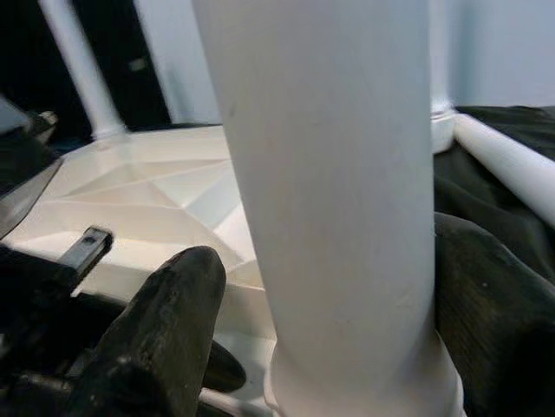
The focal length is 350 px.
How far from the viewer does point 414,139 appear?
6.0cm

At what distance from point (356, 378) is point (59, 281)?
4.35 inches

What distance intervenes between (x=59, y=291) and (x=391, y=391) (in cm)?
11.6

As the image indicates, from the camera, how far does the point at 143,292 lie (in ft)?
0.230

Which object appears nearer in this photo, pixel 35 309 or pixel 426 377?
pixel 426 377

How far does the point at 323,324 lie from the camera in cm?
7.1

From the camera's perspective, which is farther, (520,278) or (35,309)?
(35,309)

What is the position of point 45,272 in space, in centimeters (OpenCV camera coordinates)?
(-8.3, 2.5, 12.5)

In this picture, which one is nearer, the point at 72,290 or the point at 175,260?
the point at 175,260

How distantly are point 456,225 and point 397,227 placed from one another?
0.021 meters

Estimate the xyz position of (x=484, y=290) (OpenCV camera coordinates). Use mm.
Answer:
(36, 15, 61)

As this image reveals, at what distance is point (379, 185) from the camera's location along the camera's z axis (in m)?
0.060

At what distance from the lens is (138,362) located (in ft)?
0.185

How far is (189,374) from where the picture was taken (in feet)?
0.219

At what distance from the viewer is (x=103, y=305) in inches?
5.69

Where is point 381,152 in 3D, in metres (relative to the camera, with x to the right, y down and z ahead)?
(0.017, -0.008, 0.059)

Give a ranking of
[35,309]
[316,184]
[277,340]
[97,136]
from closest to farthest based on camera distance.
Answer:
[316,184], [277,340], [35,309], [97,136]

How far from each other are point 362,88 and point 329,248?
2.8cm

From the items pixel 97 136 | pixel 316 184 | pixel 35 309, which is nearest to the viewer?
pixel 316 184

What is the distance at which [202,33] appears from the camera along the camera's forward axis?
2.41 inches

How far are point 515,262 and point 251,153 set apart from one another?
0.170 feet

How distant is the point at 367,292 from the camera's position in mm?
66
